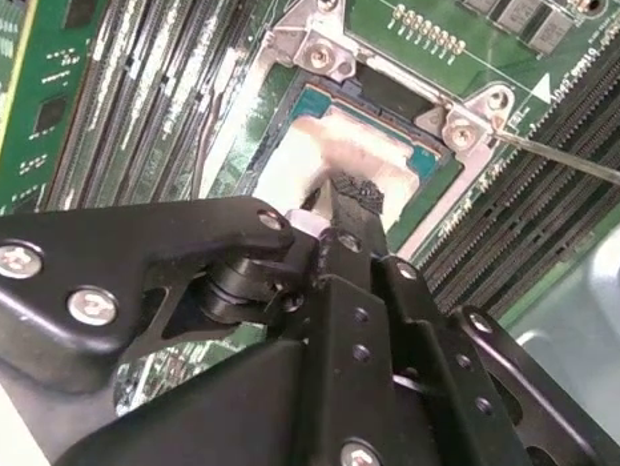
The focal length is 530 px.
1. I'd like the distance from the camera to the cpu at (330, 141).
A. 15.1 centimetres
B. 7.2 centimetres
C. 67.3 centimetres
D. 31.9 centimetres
A
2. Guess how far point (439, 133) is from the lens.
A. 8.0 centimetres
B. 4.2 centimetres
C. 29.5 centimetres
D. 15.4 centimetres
D
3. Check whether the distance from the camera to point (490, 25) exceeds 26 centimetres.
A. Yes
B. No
B
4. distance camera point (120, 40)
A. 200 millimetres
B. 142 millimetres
B
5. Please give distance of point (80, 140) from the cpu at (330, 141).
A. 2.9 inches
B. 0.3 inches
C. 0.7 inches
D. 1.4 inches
A
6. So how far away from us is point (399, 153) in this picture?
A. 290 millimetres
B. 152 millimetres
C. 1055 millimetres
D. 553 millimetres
B
